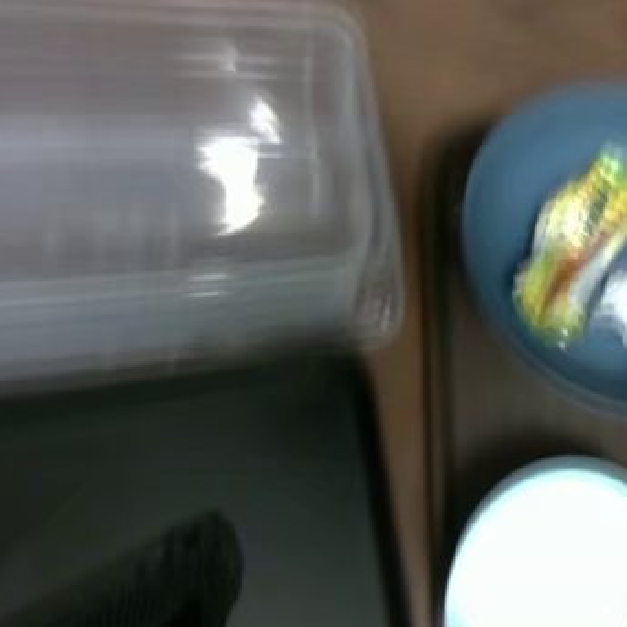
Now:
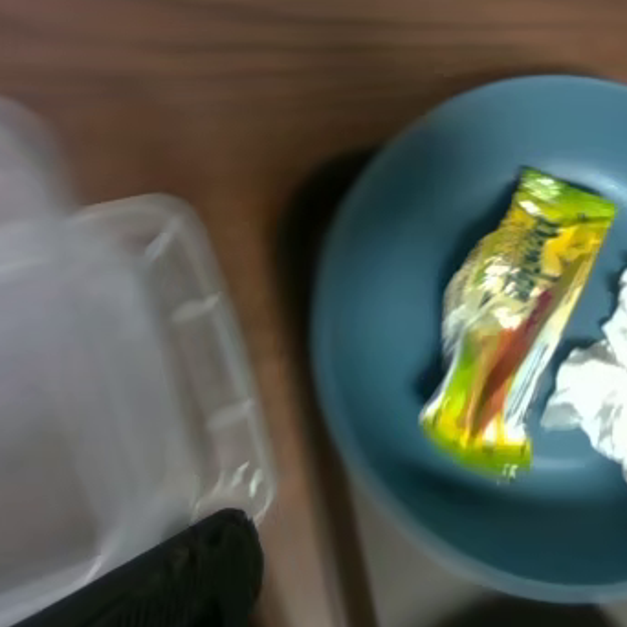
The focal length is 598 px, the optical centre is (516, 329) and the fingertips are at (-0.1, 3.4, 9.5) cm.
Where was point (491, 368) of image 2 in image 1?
[563, 268]
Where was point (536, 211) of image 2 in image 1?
[605, 176]
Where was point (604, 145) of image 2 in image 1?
out of view
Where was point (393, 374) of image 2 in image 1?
[498, 260]
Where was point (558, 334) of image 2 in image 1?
[610, 262]
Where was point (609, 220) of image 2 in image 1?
out of view
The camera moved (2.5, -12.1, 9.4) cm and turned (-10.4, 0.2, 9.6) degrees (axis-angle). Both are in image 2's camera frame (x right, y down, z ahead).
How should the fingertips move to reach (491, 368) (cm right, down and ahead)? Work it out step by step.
Same point in image 1: (563, 268)
Lens distortion: small
Without the rotation = (563, 268) rotated by (10.4, -0.2, -9.6) degrees = (542, 148)
Parallax in y = 148 - 368 = -220 px
Pixels from centre = 148 - 329 = -181 px
Depth = (focal length · move down - pixels from centre · move ahead) / parallax = (598 · (-12.1) - (-181) · 9.4) / (-220) = (-7235.8 - (-1701.4)) / (-220) = -5534.4 / (-220) = 25.2 cm
Right of the camera = (x - centre x) · depth / focal length = (491 - 516) · 25.2 / 598 = -1.1 cm
Down from the camera = (y - centre y) · depth / focal length = (368 - 329) · 25.2 / 598 = 1.6 cm
Offset = (right, down, depth) - fingertips = (-1.1, 1.6, 25.2) - (-0.1, 3.4, 9.5) = (-1.0, -1.8, 15.7) cm
Between the fingers? no
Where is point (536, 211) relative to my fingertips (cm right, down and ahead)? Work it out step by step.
Same point in image 1: (605, 176)
Lens distortion: small
Without the rotation = (605, 176) rotated by (10.4, -0.2, -9.6) degrees = (571, 40)
Parallax in y = 40 - 211 = -171 px
Pixels from centre = 40 - 329 = -289 px
Depth = (focal length · move down - pixels from centre · move ahead) / parallax = (598 · (-12.1) - (-289) · 9.4) / (-171) = (-7235.8 - (-2716.6)) / (-171) = -4519.2 / (-171) = 26.4 cm
Right of the camera = (x - centre x) · depth / focal length = (536 - 516) · 26.4 / 598 = 0.9 cm
Down from the camera = (y - centre y) · depth / focal length = (211 - 329) · 26.4 / 598 = -5.2 cm
Offset = (right, down, depth) - fingertips = (0.9, -5.2, 26.4) - (-0.1, 3.4, 9.5) = (1.0, -8.6, 16.9) cm
Between the fingers? no
